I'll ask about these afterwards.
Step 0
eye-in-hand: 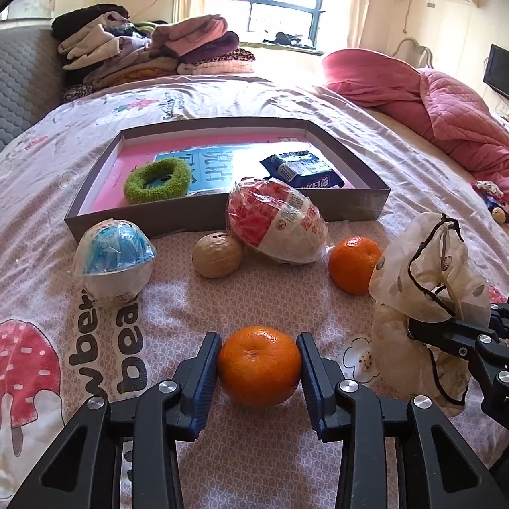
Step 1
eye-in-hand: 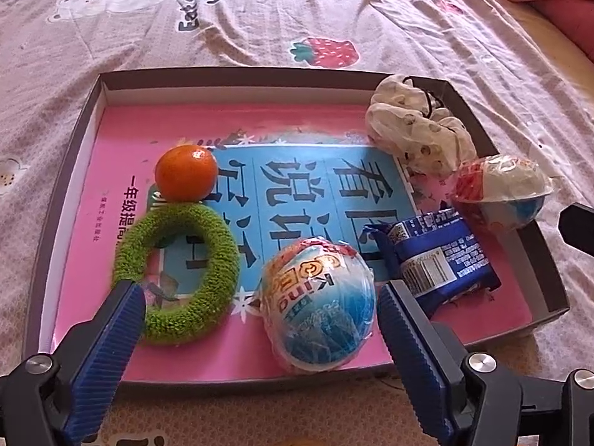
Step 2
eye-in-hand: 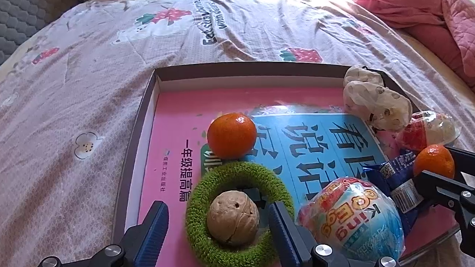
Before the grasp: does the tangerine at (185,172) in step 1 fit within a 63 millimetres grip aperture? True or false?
True.
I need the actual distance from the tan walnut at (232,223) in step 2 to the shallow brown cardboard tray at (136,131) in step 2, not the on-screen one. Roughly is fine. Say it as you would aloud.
One hundred seven millimetres.
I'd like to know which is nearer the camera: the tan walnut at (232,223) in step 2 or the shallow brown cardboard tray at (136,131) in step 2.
The tan walnut.
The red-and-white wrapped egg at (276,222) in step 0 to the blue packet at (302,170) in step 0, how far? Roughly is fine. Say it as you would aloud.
One hundred thirteen millimetres.
